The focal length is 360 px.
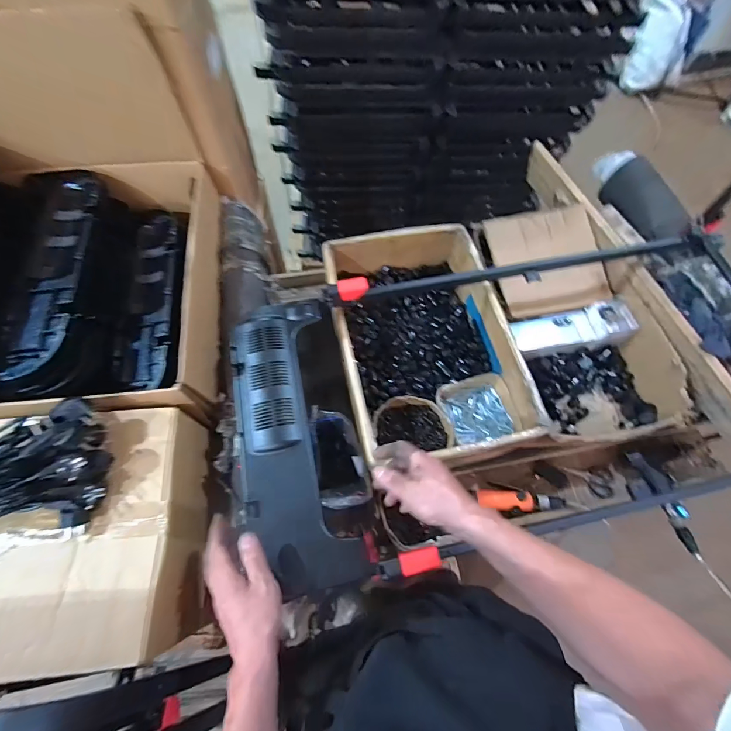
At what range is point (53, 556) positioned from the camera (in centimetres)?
50.2

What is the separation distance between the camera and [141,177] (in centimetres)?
82.6

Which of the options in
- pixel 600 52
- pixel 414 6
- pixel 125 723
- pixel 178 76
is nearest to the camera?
pixel 125 723

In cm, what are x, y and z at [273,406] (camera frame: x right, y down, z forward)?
(-15.2, 6.8, 59.7)

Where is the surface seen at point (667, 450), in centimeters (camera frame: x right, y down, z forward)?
(69.5, 19.5, 82.8)

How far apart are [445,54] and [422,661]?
51.85 inches

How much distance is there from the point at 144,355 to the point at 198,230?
269 mm

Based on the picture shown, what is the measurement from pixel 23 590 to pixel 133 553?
0.139 metres

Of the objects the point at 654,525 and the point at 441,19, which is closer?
the point at 441,19

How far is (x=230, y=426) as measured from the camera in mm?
625

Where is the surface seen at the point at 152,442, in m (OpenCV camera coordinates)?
(-0.331, 0.120, 0.559)

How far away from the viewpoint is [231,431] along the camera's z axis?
24.53 inches

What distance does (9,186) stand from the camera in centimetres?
70.9

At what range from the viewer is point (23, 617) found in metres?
0.467

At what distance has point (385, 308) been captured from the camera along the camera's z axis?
0.902 meters

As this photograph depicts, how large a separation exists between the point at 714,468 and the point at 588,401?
0.334m

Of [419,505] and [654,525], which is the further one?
[654,525]

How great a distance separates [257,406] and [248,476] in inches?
4.38

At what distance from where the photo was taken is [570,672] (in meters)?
0.384

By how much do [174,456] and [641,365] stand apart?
0.988 metres

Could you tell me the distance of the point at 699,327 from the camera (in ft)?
2.465

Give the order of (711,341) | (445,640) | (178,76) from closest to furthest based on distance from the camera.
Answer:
(445,640), (178,76), (711,341)

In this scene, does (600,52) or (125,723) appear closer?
(125,723)
